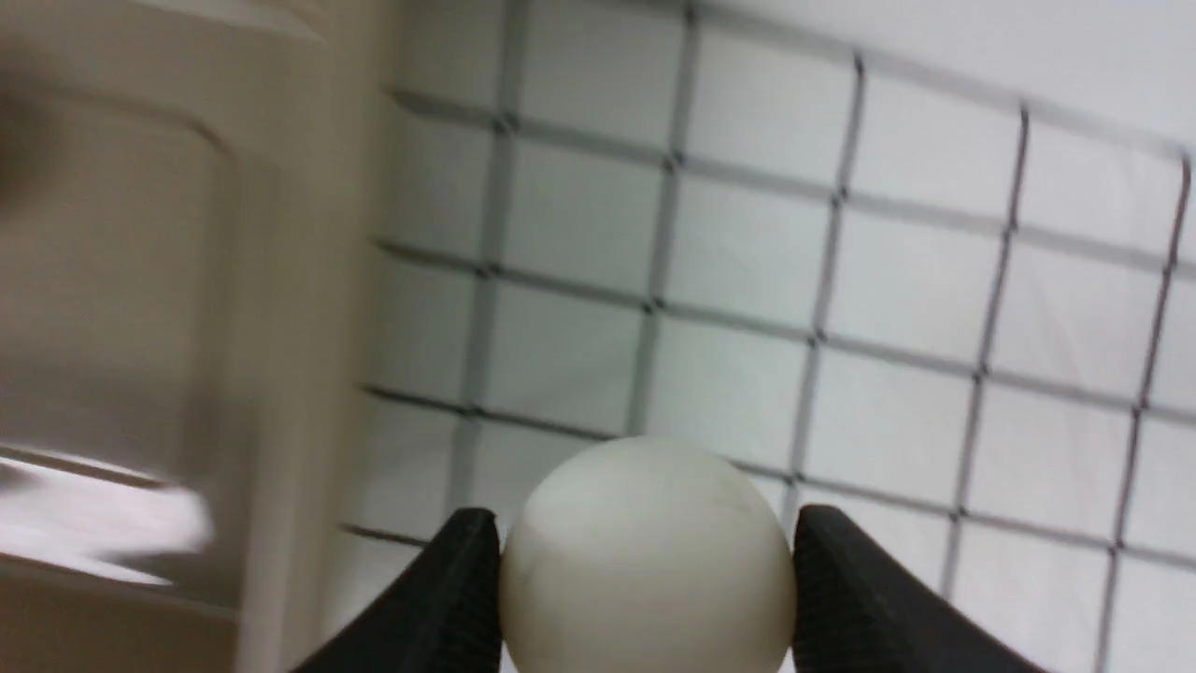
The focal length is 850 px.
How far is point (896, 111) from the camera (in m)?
0.22
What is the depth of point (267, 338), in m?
0.21
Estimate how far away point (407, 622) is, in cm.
8.5
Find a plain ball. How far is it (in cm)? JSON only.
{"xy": [649, 585], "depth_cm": 9.6}
